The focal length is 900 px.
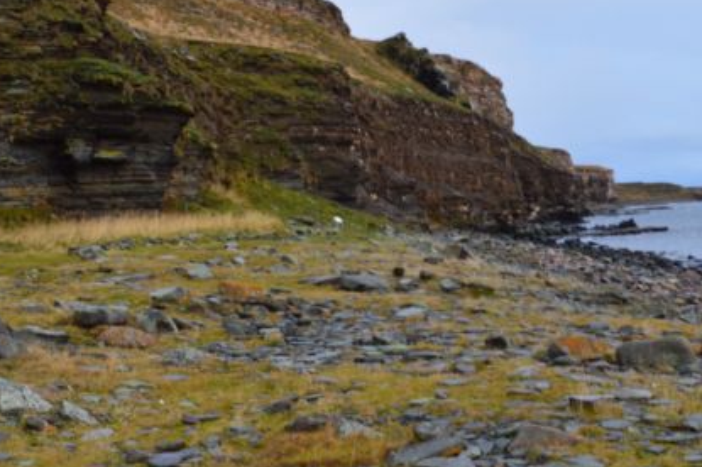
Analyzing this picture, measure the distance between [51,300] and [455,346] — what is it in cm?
866

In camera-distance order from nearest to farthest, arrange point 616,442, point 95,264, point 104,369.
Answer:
point 616,442 < point 104,369 < point 95,264

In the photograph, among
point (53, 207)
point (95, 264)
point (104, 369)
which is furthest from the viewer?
point (53, 207)

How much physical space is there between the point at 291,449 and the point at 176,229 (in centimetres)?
2662

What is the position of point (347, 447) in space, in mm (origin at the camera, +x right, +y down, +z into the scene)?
(-33, 2509, 10485)

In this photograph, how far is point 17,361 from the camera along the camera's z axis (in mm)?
14192

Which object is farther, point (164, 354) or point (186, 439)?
point (164, 354)

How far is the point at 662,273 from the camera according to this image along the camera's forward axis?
47.8 metres

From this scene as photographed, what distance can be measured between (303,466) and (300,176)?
50728mm

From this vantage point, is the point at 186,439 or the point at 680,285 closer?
the point at 186,439

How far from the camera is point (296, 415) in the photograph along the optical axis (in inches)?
476

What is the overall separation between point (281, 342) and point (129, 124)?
22.6 m

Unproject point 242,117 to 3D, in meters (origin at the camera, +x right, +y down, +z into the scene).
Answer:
(-7.17, -7.70, 59.90)

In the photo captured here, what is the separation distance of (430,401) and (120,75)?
29021mm

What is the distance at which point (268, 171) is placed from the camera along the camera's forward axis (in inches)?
2311

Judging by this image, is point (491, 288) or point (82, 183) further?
point (82, 183)

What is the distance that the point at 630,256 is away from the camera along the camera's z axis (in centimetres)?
6228

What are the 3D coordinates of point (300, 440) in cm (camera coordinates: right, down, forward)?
(-60, 249, 1077)

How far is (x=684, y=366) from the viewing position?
15.5 m

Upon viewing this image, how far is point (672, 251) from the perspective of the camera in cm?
7597

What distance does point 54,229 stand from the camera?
33.5 metres

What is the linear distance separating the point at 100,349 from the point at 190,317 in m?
3.25

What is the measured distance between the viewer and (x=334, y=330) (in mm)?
18594
